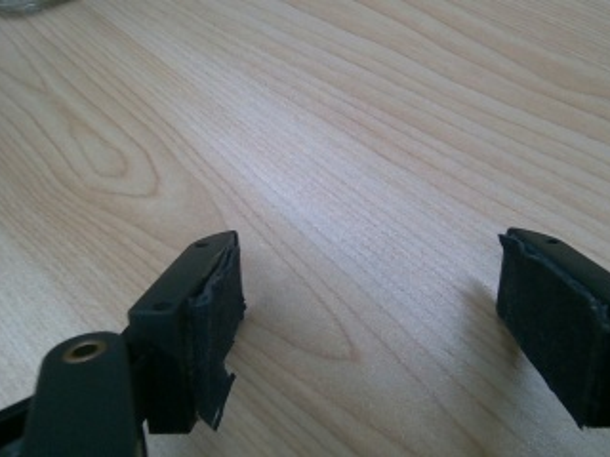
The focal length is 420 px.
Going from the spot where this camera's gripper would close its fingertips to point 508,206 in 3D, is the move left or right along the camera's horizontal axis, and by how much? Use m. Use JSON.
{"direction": "right", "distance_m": 0.043}

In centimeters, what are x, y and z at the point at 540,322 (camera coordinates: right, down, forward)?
(4.3, 1.7, 7.2)

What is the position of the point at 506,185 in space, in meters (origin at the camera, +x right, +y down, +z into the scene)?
(0.062, -0.013, 0.122)

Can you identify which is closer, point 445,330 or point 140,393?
point 140,393

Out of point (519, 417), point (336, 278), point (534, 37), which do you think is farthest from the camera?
point (534, 37)

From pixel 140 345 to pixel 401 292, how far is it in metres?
0.07

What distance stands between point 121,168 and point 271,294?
2.58 inches

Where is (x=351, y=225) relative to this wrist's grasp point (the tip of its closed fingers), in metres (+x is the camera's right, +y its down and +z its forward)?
(-0.004, -0.007, 0.007)

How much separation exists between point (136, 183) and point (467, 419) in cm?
11.2

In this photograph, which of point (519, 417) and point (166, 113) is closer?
point (519, 417)

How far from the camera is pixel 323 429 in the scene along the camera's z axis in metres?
0.09

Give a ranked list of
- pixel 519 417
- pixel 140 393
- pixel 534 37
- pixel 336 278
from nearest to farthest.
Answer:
pixel 140 393
pixel 519 417
pixel 336 278
pixel 534 37

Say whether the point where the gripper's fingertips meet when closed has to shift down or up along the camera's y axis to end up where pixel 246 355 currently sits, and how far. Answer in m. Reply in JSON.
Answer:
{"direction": "down", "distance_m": 0.024}

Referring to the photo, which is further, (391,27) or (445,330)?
(391,27)

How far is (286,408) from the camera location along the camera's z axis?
0.10 metres

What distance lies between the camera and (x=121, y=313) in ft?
0.36

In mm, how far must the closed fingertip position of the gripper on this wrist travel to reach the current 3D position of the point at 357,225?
10

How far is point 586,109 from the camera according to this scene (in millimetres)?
137

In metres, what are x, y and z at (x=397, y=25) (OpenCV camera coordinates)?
(0.038, -0.082, 0.165)

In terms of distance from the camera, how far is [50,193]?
0.13 m

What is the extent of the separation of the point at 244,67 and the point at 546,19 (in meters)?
0.12

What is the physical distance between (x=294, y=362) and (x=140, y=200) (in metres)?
0.07

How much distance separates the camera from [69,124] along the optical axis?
0.476ft

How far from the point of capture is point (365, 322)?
10.3 cm

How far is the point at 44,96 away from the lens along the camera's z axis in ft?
0.50

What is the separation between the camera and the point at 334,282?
11.0 cm

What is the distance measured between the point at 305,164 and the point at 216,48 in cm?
6.8
